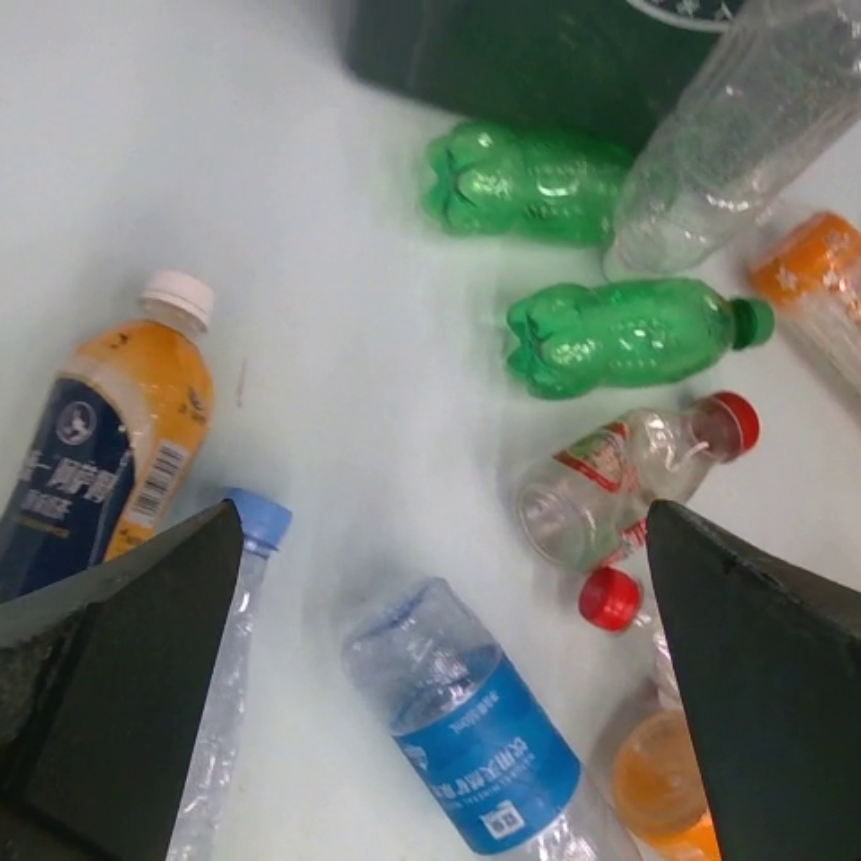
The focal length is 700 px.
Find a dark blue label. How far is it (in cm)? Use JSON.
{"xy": [497, 766], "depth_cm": 28.8}
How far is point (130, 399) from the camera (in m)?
0.28
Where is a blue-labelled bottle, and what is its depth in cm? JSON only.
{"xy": [433, 673], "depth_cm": 29.9}
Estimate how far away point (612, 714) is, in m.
0.37
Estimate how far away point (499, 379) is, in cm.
39.3
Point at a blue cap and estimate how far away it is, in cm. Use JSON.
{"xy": [266, 521], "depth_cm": 31.2}
